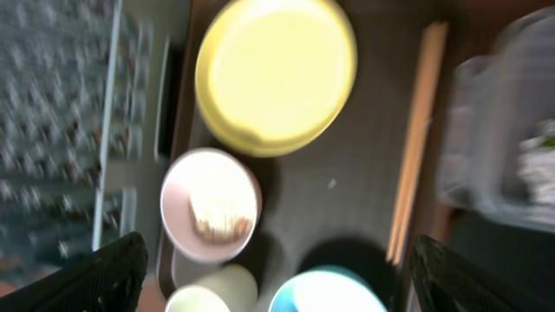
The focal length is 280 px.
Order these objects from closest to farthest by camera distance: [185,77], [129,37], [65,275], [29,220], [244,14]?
[65,275]
[129,37]
[244,14]
[185,77]
[29,220]

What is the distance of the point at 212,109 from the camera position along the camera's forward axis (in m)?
0.34

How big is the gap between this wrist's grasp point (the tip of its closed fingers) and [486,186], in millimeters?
172

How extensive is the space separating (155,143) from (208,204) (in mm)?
99

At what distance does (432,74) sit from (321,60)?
112mm

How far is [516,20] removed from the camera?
256 mm

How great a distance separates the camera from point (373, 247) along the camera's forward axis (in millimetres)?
293

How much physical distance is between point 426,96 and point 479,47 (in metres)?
0.06

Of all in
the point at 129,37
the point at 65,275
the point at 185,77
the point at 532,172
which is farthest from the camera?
the point at 185,77

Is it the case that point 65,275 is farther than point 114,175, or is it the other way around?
point 114,175

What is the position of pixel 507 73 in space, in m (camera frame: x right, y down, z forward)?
(0.155, -0.054, 0.185)

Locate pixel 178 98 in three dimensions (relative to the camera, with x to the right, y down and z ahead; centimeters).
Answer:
(-12.5, -7.3, 36.4)

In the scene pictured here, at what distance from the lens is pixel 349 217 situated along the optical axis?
301 millimetres

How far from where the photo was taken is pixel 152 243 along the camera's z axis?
1.171ft

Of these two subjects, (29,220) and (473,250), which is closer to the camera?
(473,250)

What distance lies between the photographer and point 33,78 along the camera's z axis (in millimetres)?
434

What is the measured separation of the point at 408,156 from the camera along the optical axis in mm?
282

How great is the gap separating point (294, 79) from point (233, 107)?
0.266ft

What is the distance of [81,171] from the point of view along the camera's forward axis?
0.41 m

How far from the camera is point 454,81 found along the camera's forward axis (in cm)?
26.9

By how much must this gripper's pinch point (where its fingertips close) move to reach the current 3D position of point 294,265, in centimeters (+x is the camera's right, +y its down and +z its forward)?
(2.2, 9.2, 22.6)

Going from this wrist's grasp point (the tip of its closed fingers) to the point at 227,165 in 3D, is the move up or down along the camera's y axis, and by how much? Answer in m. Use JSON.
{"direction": "up", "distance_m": 0.022}

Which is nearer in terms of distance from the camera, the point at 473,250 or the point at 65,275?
the point at 65,275

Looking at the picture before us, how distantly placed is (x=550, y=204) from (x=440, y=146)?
0.09 m

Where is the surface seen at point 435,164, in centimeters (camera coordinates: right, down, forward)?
(15.7, 0.9, 27.4)

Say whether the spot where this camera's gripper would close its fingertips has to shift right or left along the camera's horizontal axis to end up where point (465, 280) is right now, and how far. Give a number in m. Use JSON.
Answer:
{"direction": "right", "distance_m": 0.043}
